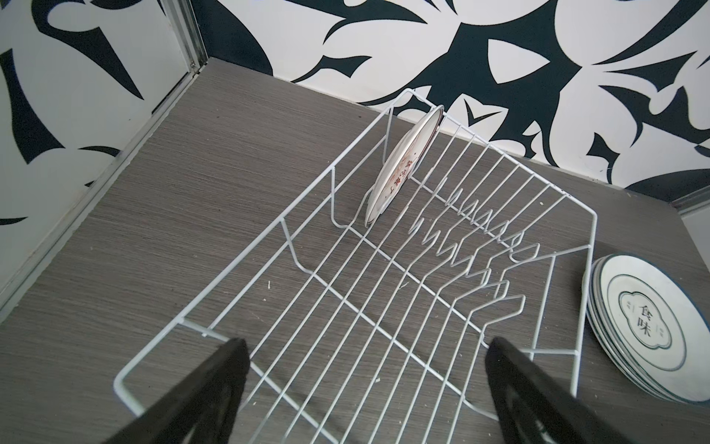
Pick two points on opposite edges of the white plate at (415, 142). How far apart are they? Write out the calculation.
Actual size ~ 14.3 cm
Edge pixels: (365, 215), (439, 105)
Size in pixels = sqrt((439 - 365)**2 + (215 - 105)**2) = 133 px
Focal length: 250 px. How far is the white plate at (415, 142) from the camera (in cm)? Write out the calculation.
Depth = focal length * actual size / size in pixels = 250 * 14.3 / 133 = 26.9 cm
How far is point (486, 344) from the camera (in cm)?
35.0
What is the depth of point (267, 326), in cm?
30.4
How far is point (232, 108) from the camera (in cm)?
45.1
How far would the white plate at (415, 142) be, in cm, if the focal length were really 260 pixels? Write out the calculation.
Depth = focal length * actual size / size in pixels = 260 * 14.3 / 133 = 28.0 cm
